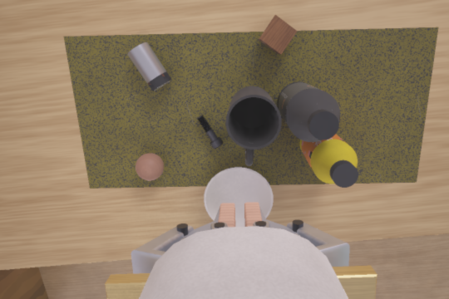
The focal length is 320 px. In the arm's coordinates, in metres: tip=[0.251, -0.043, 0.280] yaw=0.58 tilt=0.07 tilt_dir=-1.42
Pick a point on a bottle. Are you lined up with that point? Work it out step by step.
Bottle: at (308, 112)
Going straight down, the gripper lands at: (243, 110)
Error right in the picture ~ 0.072 m
Error up in the picture ~ 0.021 m
Picture right, in the arm's axes = (cos(yaw), sin(yaw)) = (cos(0.58), sin(0.58)) = (0.836, 0.548)
Picture up, in the arm's axes = (-sin(yaw), cos(yaw)) = (-0.548, 0.836)
Move = error right * picture right + error up * picture up = 0.072 * (0.836, 0.548) + 0.021 * (-0.548, 0.836) = (0.049, 0.057) m
Goal = tip + move = (0.251, -0.043) + (0.049, 0.057) = (0.300, 0.014) m
Length of the move = sqrt(0.049**2 + 0.057**2) = 0.075 m
Lined up (within 0.02 m)? 0.075 >= 0.02, so no
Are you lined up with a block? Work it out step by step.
Block: at (278, 35)
Going straight down, the gripper lands at: (243, 110)
Error right in the picture ~ 0.049 m
Error up in the picture ~ 0.107 m
Picture right, in the arm's axes = (cos(yaw), sin(yaw)) = (cos(0.58), sin(0.58)) = (0.836, 0.548)
Picture up, in the arm's axes = (-sin(yaw), cos(yaw)) = (-0.548, 0.836)
Move = error right * picture right + error up * picture up = 0.049 * (0.836, 0.548) + 0.107 * (-0.548, 0.836) = (-0.018, 0.116) m
Goal = tip + move = (0.251, -0.043) + (-0.018, 0.116) = (0.233, 0.073) m
Length of the move = sqrt((-0.018)**2 + 0.116**2) = 0.117 m
Lined up (within 0.02 m)? 0.117 >= 0.02, so no
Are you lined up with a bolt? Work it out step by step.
Bolt: at (210, 133)
Going straight down, the gripper lands at: (243, 110)
Error right in the picture ~ -0.051 m
Error up in the picture ~ -0.032 m
Picture right, in the arm's axes = (cos(yaw), sin(yaw)) = (cos(0.58), sin(0.58)) = (0.836, 0.548)
Picture up, in the arm's axes = (-sin(yaw), cos(yaw)) = (-0.548, 0.836)
Move = error right * picture right + error up * picture up = -0.051 * (0.836, 0.548) + (-0.032) * (-0.548, 0.836) = (-0.025, -0.055) m
Goal = tip + move = (0.251, -0.043) + (-0.025, -0.055) = (0.226, -0.098) m
Length of the move = sqrt((-0.025)**2 + (-0.055)**2) = 0.060 m
Lined up (within 0.02 m)? 0.060 >= 0.02, so no
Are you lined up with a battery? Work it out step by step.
Battery: at (149, 66)
Going straight down, the gripper lands at: (243, 110)
Error right in the picture ~ -0.130 m
Error up in the picture ~ 0.071 m
Picture right, in the arm's axes = (cos(yaw), sin(yaw)) = (cos(0.58), sin(0.58)) = (0.836, 0.548)
Picture up, in the arm's axes = (-sin(yaw), cos(yaw)) = (-0.548, 0.836)
Move = error right * picture right + error up * picture up = -0.130 * (0.836, 0.548) + 0.071 * (-0.548, 0.836) = (-0.148, -0.012) m
Goal = tip + move = (0.251, -0.043) + (-0.148, -0.012) = (0.103, -0.055) m
Length of the move = sqrt((-0.148)**2 + (-0.012)**2) = 0.148 m
Lined up (within 0.02 m)? 0.148 >= 0.02, so no
